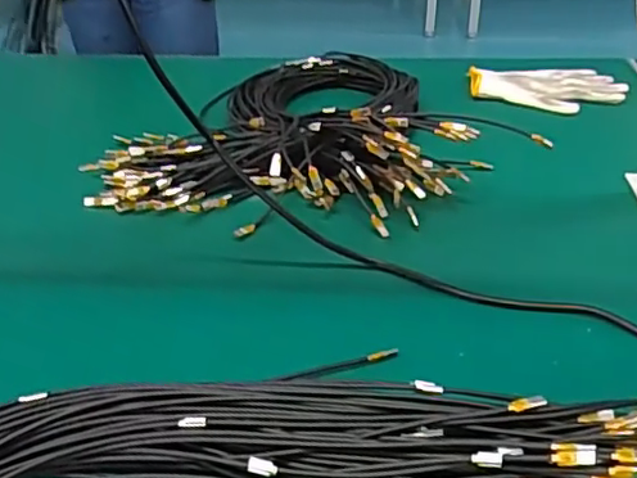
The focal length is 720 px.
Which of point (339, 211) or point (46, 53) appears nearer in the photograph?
point (339, 211)

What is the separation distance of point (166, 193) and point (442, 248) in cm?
28.3

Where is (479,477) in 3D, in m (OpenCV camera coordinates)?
(0.092, 0.137, 0.413)

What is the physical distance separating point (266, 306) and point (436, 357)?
0.221 m

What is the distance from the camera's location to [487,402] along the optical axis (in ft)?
1.485

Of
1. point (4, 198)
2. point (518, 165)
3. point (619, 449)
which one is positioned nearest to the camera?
point (619, 449)

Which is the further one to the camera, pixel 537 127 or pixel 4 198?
pixel 4 198

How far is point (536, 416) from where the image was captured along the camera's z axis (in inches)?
17.55

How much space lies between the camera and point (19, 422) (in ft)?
1.495

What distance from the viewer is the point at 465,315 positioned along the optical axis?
22.79 inches

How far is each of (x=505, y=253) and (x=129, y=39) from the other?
4.302ft

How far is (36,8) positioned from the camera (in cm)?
150.6

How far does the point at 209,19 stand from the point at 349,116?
1127 mm

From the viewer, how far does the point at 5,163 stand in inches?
57.38

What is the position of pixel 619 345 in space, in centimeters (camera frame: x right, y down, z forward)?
(22.8, 8.0, 54.4)

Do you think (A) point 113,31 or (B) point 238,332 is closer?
(B) point 238,332

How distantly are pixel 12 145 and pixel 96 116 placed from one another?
0.224m

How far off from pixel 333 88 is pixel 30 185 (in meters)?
0.801

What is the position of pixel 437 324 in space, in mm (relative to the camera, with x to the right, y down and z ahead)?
(96, 69, 580)

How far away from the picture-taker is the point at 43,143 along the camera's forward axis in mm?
1542

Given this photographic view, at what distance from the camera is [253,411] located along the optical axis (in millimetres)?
448

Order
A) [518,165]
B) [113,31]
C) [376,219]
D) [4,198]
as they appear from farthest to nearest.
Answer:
1. [113,31]
2. [4,198]
3. [518,165]
4. [376,219]

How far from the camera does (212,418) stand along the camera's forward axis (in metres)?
0.442
